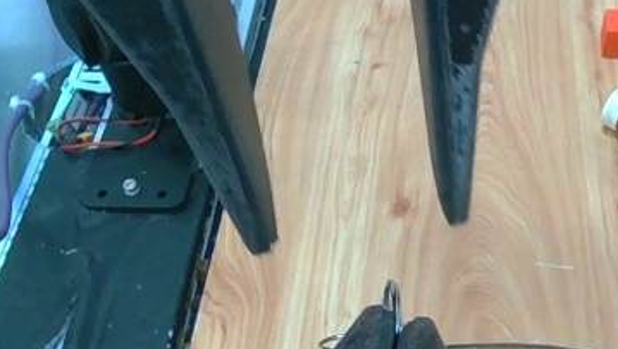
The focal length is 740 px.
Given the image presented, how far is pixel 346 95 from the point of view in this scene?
543 millimetres

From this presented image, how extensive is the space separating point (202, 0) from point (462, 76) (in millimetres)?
46

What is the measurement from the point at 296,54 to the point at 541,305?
0.900 ft

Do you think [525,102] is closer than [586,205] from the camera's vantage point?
No

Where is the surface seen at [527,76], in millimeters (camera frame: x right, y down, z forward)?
(159, -72, 527)

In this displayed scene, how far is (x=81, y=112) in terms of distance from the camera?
568 millimetres

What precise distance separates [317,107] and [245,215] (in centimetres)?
40.0

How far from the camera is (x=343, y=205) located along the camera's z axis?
0.48 meters

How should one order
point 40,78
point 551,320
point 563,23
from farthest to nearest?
1. point 40,78
2. point 563,23
3. point 551,320

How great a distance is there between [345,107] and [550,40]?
0.540ft

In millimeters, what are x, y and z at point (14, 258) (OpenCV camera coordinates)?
(-182, 54, 494)

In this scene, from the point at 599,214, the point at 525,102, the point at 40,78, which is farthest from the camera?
the point at 40,78

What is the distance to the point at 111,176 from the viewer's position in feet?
1.70

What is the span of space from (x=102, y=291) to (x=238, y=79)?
1.150 ft

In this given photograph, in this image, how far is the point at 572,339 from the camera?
39.6 centimetres

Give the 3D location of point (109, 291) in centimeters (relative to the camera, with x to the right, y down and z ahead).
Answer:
(-11.9, 7.2, 46.7)

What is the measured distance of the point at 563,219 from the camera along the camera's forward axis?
44.7 cm

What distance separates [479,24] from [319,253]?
35.1cm

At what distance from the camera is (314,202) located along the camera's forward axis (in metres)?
0.49

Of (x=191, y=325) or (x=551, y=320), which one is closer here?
(x=551, y=320)

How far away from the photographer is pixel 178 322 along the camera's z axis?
450mm

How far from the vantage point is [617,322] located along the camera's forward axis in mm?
398

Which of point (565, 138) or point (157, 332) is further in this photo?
point (565, 138)
